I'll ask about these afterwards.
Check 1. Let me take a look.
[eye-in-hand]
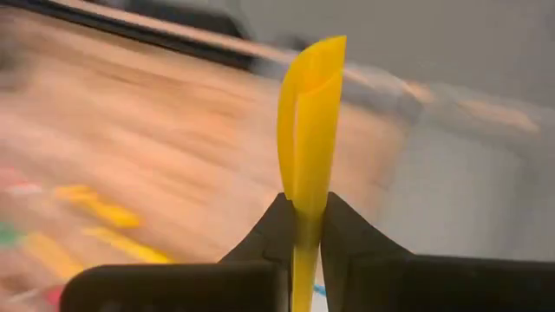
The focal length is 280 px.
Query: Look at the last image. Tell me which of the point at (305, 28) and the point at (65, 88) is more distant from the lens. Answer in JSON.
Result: {"estimate": "point at (65, 88)"}
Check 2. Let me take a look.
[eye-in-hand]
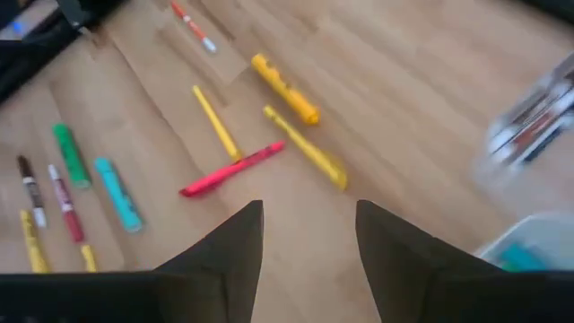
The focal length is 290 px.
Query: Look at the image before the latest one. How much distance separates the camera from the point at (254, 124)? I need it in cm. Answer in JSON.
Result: {"estimate_cm": 35.6}
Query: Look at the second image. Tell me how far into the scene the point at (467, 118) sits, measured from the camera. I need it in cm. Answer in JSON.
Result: {"estimate_cm": 29.0}
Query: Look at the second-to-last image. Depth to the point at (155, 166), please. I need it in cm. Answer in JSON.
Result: {"estimate_cm": 37.8}
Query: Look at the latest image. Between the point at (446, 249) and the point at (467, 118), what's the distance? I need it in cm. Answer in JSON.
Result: {"estimate_cm": 27.3}
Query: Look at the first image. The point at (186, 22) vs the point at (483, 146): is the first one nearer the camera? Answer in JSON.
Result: {"estimate": false}
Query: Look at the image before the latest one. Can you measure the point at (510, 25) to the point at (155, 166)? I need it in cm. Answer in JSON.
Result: {"estimate_cm": 45.2}
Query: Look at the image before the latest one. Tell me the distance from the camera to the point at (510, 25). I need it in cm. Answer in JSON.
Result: {"estimate_cm": 30.4}
